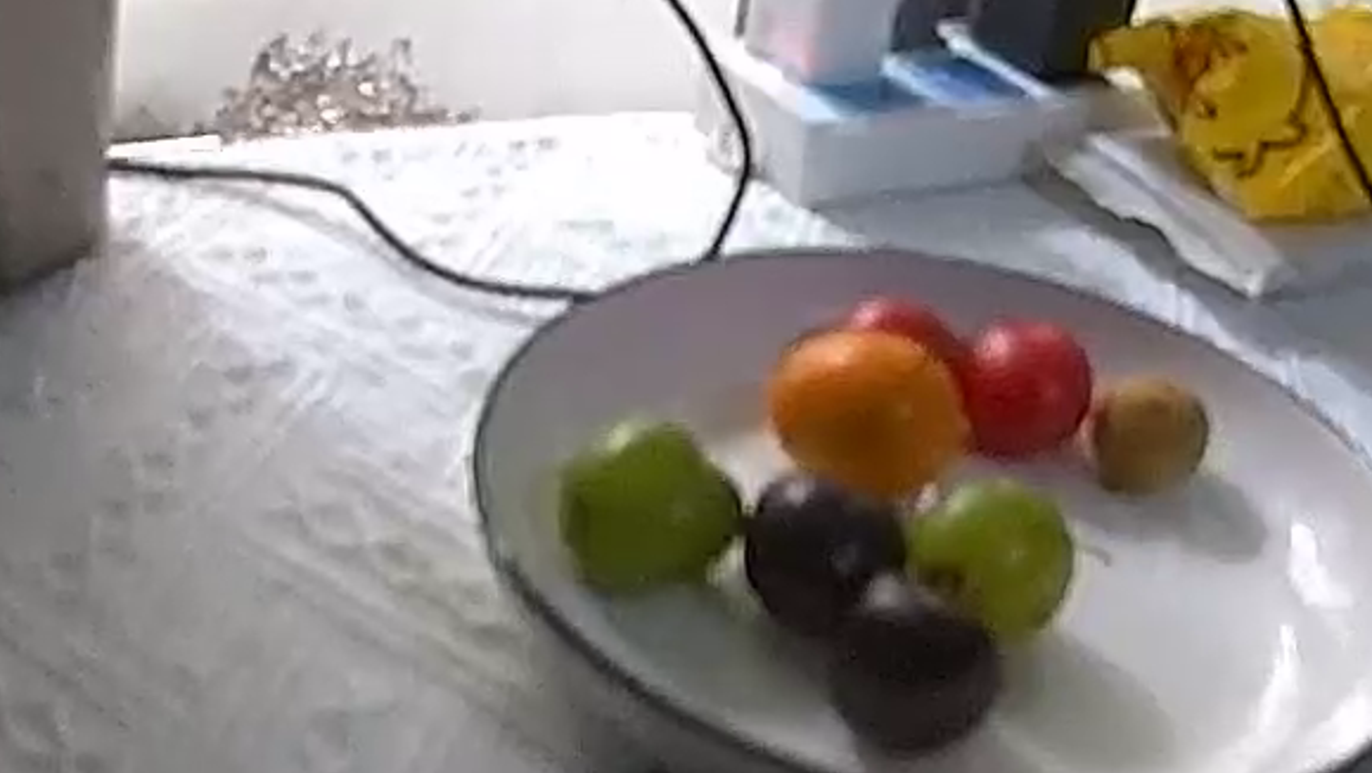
I need the white plate near (x=1254, y=627) at the green fruit near (x=648, y=510). Do I move it left or right in the picture? Left.
Fingers open to 7cm. Is the green fruit near (x=648, y=510) narrow enough for them? Yes or no? Yes.
Looking from the green fruit near (x=648, y=510) in the image, is the white plate near (x=1254, y=627) up or down? Down.
